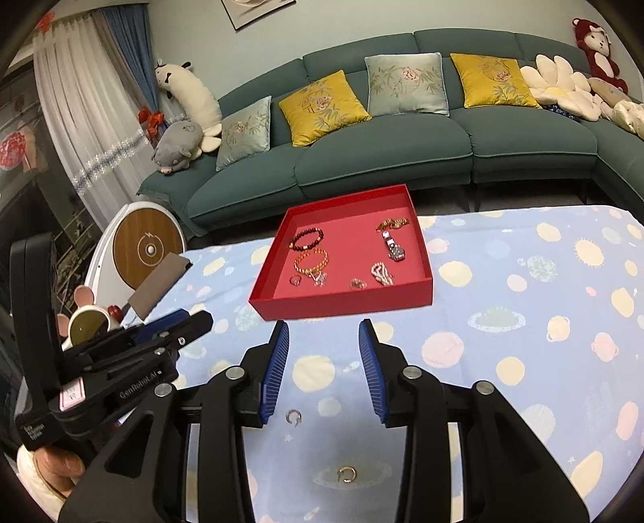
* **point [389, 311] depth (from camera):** 296mm.
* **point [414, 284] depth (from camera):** 258mm.
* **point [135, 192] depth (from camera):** 1256mm.
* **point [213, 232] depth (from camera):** 1624mm.
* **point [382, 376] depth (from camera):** 79mm.
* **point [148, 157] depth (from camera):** 1296mm.
